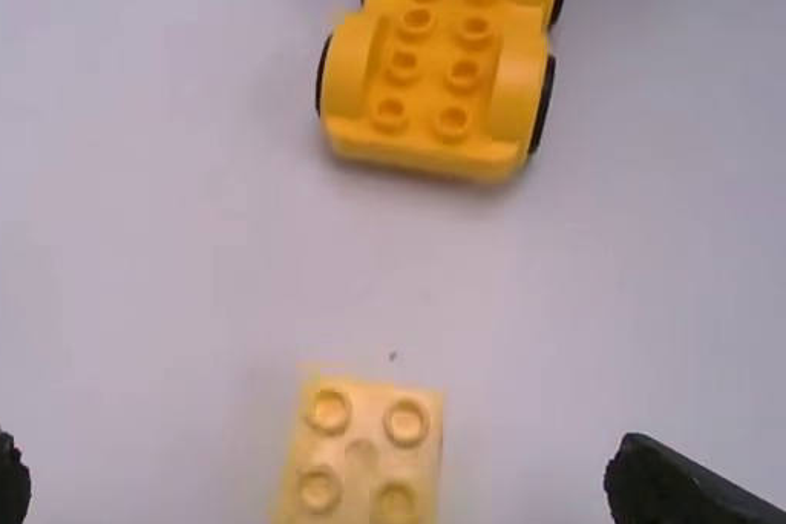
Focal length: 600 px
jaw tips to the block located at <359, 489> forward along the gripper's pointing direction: 17 millimetres
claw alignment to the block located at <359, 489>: right 10 millimetres, then down 24 millimetres
